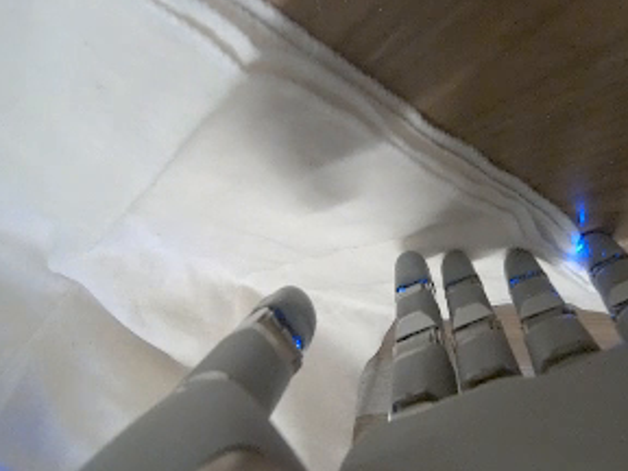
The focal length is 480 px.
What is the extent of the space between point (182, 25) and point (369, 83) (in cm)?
4.2

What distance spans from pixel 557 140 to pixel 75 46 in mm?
121

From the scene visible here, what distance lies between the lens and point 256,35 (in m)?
0.109

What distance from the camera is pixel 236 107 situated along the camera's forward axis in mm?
128

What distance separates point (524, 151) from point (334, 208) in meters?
0.059

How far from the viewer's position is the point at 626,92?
99mm

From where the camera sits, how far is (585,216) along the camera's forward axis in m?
0.154

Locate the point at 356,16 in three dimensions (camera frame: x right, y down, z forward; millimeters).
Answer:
(9, -41, 101)

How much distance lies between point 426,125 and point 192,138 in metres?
0.065

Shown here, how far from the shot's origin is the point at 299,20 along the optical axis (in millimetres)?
107

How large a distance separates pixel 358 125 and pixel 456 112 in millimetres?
25

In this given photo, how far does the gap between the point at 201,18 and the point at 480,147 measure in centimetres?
7.5

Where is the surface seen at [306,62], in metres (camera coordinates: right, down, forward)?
(-0.001, -0.036, 0.113)

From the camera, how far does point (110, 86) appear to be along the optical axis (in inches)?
5.41

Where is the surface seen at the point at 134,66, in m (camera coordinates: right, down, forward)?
(-0.042, -0.037, 0.129)

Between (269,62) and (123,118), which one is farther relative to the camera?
(123,118)

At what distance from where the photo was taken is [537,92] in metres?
0.107

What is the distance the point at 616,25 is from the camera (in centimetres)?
8.5

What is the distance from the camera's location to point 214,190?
0.538ft
